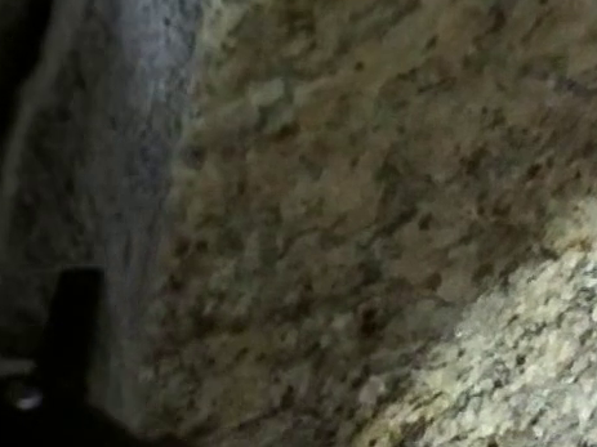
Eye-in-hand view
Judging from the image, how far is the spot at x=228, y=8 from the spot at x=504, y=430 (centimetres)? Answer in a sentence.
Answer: A straight line from the spot at x=228, y=8 to the spot at x=504, y=430 would be 20.3 cm long.
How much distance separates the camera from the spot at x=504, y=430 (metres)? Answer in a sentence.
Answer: From where the picture was taken, the spot at x=504, y=430 is about 0.358 m away.
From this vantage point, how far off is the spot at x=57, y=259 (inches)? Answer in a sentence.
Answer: The spot at x=57, y=259 appears at a camera distance of 6.5 in.
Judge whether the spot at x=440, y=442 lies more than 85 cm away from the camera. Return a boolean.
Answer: False
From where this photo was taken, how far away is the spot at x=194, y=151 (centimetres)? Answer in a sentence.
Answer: The spot at x=194, y=151 has a depth from the camera of 24.0 cm.
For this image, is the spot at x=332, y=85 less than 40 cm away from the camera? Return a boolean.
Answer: True
